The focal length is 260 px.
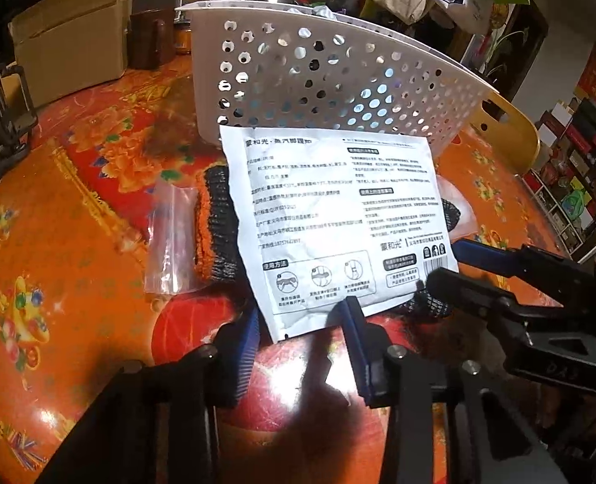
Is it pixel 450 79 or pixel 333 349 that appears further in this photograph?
pixel 450 79

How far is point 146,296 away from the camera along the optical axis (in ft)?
0.415

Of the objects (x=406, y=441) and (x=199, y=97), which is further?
(x=199, y=97)

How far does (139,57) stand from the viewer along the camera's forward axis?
287 mm

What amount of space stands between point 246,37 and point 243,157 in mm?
77

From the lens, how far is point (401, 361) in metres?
0.072

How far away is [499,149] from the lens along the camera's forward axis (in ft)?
1.826

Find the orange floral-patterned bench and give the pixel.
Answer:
(59, 264)

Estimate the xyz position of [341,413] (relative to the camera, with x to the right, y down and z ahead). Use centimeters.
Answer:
(2.3, 9.1, 11.2)

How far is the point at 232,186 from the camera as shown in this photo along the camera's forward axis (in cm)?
11.8

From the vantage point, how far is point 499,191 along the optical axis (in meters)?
0.281

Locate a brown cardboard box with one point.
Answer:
(72, 36)

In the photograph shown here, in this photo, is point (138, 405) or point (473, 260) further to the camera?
point (473, 260)

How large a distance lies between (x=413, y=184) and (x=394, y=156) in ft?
0.070

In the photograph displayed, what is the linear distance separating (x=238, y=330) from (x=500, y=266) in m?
0.172

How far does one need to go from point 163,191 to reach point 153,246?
0.131ft

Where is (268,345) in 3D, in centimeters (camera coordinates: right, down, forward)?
(-1.5, 5.4, 12.6)

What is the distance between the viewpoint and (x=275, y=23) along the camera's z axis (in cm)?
10.4

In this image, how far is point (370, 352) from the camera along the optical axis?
0.081 m
